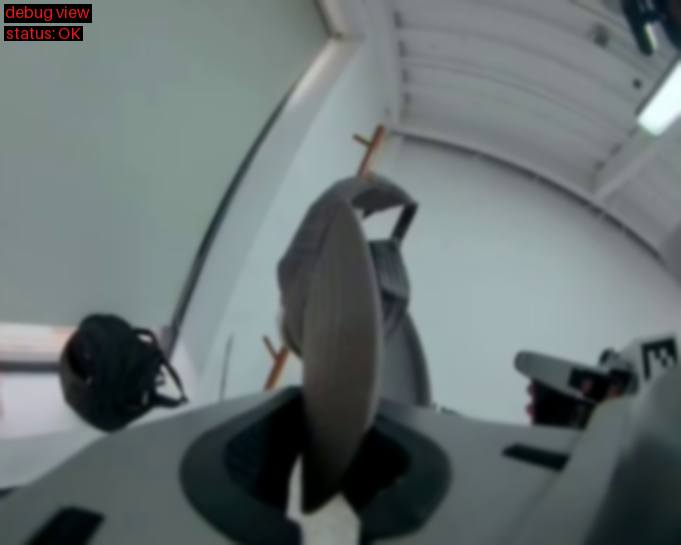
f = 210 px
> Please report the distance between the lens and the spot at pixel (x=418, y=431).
6.6 cm
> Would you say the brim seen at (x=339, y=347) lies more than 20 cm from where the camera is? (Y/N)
N
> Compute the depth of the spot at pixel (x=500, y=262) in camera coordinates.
138.3 cm
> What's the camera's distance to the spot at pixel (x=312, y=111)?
81.4 cm
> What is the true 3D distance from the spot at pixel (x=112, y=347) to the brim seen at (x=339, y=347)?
67.3 cm
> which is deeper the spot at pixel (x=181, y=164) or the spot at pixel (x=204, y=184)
the spot at pixel (x=204, y=184)
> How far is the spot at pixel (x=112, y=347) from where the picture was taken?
35.2 cm
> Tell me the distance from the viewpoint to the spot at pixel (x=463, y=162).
155.3 cm
